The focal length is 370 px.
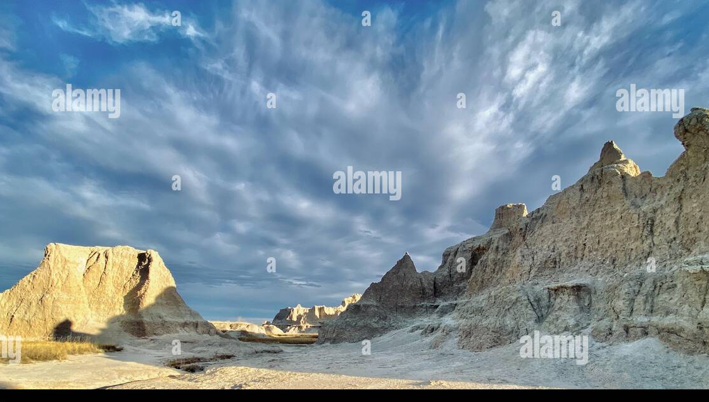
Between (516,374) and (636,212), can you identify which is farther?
(636,212)

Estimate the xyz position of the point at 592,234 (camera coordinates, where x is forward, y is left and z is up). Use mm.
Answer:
(24133, -16090, -2304)

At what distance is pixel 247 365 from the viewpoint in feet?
80.9

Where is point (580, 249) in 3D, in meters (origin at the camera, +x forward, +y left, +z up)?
(24.54, -15.54, -3.39)

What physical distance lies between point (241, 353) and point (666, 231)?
3540cm

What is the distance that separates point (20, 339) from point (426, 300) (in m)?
44.1

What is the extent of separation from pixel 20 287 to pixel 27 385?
28.4 meters

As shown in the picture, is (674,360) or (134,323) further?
(134,323)

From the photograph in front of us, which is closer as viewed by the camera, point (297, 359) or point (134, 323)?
point (297, 359)

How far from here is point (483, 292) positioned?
114 feet

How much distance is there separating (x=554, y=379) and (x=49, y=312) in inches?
1701

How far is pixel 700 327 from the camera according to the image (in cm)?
1480

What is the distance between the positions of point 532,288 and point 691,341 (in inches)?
417

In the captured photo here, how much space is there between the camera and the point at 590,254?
2358cm

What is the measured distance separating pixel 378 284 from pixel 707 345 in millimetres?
42099

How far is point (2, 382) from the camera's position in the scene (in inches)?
624

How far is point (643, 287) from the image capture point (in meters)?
18.3

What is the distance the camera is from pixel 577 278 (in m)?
23.0

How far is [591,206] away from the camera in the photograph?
25619 mm
